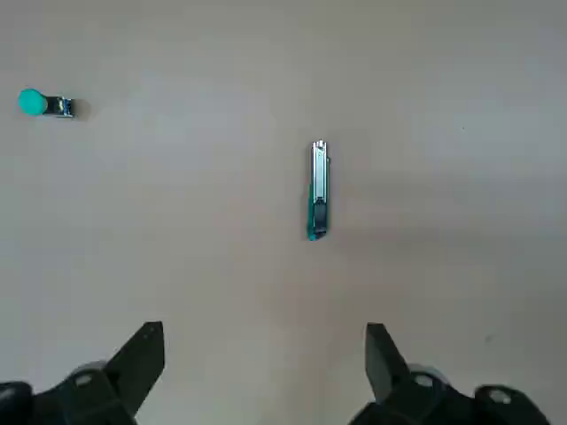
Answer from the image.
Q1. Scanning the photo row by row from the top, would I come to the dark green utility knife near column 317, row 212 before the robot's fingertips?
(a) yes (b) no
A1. (a) yes

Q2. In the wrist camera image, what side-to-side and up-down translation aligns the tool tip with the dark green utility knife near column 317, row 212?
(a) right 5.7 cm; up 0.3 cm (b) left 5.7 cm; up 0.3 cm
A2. (a) right 5.7 cm; up 0.3 cm

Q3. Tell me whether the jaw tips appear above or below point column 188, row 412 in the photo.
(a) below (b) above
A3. (b) above

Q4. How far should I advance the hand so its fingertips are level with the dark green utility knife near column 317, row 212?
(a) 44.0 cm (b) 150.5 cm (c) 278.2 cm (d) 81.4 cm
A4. (a) 44.0 cm

